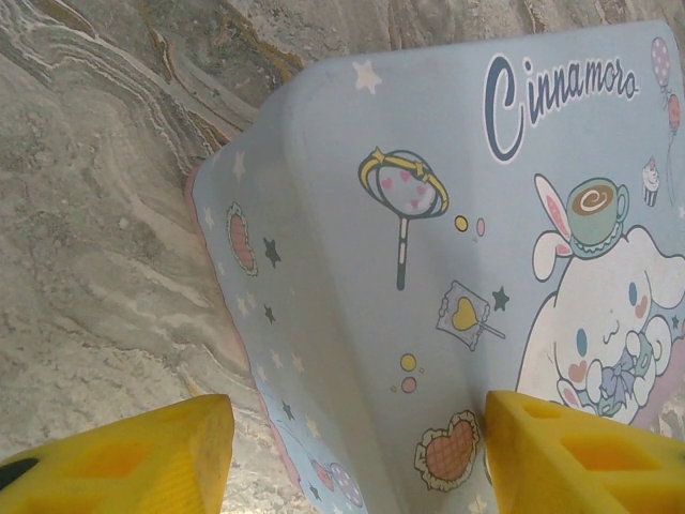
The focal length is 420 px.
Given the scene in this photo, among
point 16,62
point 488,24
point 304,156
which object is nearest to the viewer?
point 304,156

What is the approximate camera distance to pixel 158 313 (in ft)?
0.40

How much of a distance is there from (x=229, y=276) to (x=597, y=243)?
10.8 cm

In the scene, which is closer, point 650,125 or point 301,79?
point 301,79

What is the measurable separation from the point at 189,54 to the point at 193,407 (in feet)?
0.34

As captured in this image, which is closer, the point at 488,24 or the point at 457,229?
the point at 457,229

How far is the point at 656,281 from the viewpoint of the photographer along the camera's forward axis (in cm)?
14.5

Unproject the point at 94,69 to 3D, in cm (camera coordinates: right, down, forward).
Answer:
(-7.0, -5.2, 11.4)

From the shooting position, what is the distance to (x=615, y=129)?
12.8 cm

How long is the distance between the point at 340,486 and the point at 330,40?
0.15 m

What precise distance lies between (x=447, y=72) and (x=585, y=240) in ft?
0.21

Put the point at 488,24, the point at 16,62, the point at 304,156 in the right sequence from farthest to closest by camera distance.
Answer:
the point at 488,24
the point at 16,62
the point at 304,156

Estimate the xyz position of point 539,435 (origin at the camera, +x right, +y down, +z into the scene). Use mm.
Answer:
(33, 30, 70)

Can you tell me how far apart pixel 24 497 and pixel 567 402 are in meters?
0.12

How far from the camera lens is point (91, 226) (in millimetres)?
114

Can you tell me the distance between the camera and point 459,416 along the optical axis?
0.09 metres

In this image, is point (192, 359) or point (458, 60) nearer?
point (458, 60)

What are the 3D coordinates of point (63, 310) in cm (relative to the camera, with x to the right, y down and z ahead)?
(-7.5, 1.4, 11.0)

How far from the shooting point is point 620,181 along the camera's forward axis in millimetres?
129

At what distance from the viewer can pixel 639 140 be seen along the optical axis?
0.14 meters

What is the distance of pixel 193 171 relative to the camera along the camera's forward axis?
0.415 feet

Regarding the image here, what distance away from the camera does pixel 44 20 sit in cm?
10.8

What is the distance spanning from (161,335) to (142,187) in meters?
0.04
